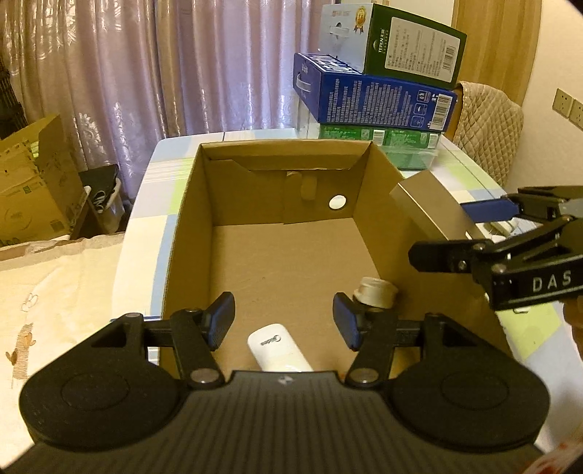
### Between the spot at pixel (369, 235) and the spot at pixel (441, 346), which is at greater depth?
The spot at pixel (369, 235).

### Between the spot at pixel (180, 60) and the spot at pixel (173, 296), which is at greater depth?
The spot at pixel (180, 60).

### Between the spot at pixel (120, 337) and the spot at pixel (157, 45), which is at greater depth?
The spot at pixel (157, 45).

